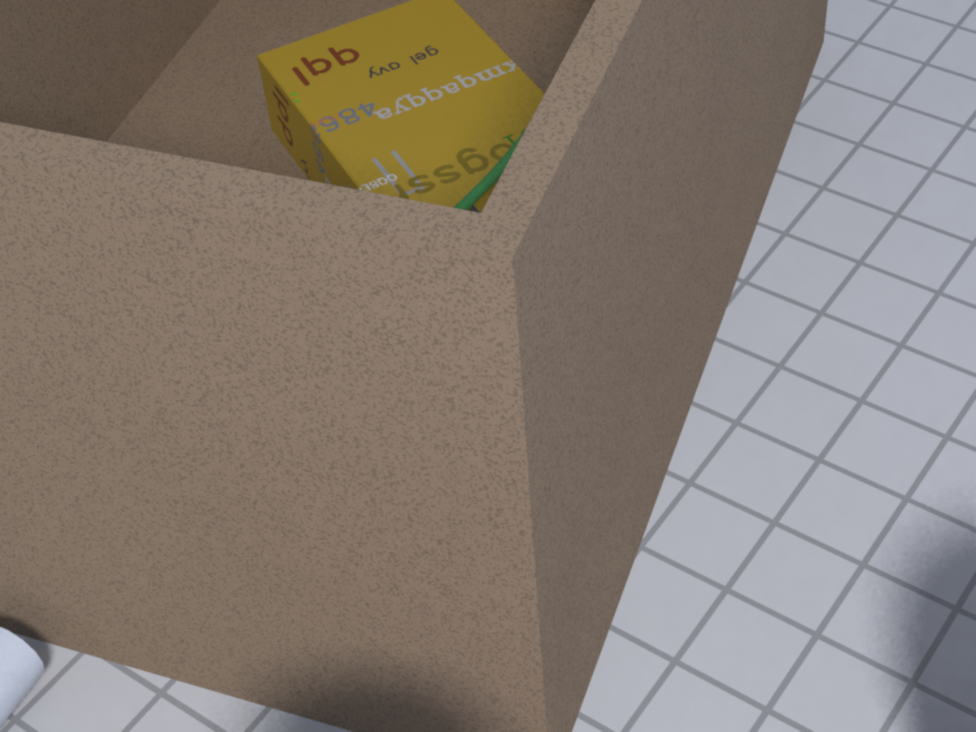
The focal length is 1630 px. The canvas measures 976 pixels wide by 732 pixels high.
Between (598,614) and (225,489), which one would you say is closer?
(225,489)

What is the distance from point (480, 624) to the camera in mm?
442

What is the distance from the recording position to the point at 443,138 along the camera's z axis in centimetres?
64.7

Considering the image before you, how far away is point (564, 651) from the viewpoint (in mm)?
472

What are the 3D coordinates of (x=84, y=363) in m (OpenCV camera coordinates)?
(-0.104, -0.001, 0.419)

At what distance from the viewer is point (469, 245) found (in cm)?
34.0

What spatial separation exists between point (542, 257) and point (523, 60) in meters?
0.407

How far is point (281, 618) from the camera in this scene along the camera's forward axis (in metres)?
0.478

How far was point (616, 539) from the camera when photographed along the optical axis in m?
0.514

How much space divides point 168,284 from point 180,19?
416mm

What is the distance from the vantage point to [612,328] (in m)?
0.443

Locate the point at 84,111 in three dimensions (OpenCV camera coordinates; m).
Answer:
(-0.175, -0.110, 0.704)

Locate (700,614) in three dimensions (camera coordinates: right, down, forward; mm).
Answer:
(70, 82, 536)

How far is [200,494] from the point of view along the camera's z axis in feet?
1.459

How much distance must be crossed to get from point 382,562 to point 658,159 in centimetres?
13.5

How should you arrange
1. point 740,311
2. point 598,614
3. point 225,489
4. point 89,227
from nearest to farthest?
point 89,227 → point 225,489 → point 598,614 → point 740,311

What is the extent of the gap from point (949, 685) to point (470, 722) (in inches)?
6.03

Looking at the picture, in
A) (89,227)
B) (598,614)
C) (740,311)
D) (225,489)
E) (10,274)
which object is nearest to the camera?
(89,227)

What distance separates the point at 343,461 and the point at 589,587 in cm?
11.0

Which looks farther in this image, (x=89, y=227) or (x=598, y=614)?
(x=598, y=614)

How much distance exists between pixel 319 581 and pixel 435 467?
0.076m

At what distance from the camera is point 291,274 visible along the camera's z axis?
1.197ft
